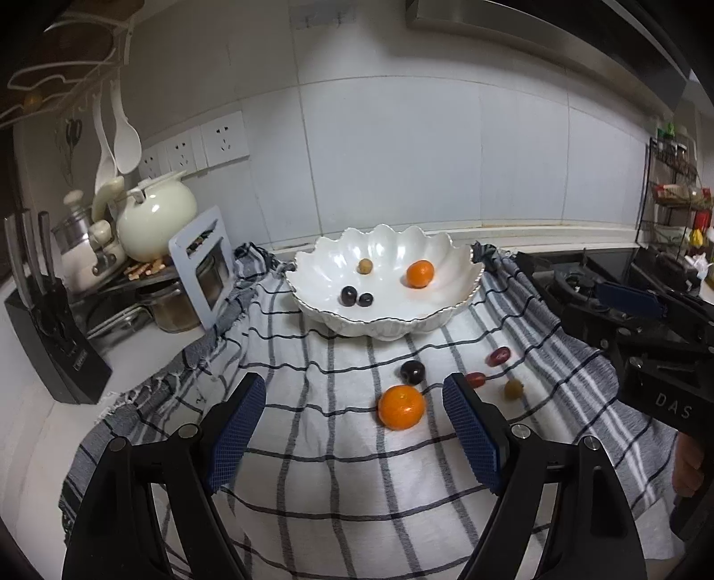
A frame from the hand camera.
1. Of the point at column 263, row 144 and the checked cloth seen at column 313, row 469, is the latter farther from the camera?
No.
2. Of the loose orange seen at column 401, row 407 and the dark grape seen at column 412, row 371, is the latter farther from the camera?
Yes.
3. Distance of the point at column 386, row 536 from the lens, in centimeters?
16.1
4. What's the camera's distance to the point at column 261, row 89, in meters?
0.352
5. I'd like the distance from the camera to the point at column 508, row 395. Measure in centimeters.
25.1
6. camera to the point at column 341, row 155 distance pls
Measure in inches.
17.4
